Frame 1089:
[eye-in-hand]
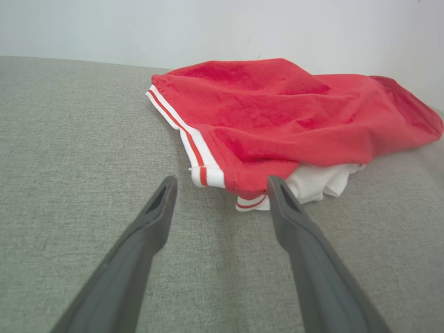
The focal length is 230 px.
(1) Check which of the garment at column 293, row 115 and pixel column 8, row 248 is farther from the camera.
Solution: garment at column 293, row 115
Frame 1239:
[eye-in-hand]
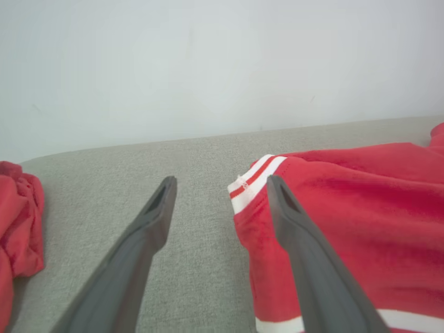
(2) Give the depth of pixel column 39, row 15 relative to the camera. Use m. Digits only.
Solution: 0.384
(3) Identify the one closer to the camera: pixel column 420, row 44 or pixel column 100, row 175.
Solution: pixel column 100, row 175
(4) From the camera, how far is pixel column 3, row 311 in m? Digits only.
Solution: 0.138
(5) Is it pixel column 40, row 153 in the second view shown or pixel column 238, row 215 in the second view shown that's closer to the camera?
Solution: pixel column 238, row 215 in the second view shown
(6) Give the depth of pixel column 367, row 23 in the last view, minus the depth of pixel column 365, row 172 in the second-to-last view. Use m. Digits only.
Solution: 0.233
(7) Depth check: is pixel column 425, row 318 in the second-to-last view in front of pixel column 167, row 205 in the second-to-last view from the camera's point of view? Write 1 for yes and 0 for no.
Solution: 0
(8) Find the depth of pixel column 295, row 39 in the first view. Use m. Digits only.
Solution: 0.570
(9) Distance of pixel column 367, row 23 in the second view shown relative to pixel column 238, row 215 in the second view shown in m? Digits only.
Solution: 0.551
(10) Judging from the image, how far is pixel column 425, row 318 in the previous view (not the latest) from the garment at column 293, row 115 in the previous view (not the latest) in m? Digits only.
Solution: 0.192
